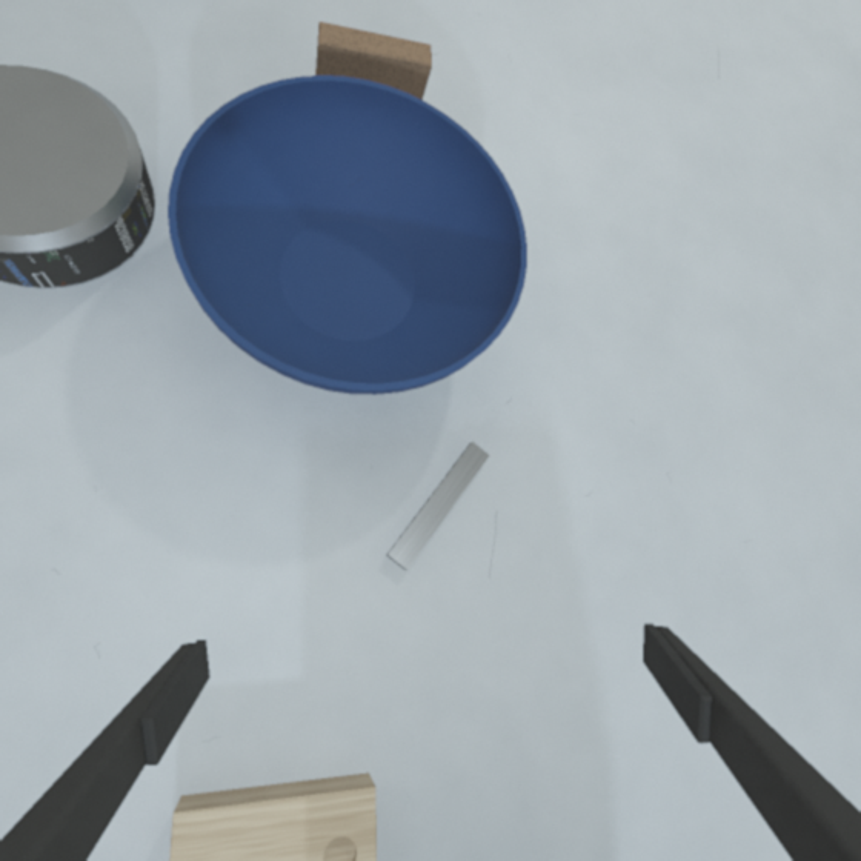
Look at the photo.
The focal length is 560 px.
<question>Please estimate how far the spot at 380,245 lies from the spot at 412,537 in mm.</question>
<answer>145 mm</answer>
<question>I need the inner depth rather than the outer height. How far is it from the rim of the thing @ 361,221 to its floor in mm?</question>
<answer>45 mm</answer>
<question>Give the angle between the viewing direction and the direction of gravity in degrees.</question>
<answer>21°</answer>
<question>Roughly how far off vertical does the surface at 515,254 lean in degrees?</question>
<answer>14°</answer>
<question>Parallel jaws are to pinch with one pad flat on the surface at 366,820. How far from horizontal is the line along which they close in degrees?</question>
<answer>89°</answer>
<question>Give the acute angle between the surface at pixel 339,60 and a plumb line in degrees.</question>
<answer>0°</answer>
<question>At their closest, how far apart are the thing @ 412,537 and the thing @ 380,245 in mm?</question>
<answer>39 mm</answer>
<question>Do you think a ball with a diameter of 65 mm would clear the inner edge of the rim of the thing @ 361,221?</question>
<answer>yes</answer>
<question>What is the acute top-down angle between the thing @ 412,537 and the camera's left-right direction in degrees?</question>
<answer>53°</answer>
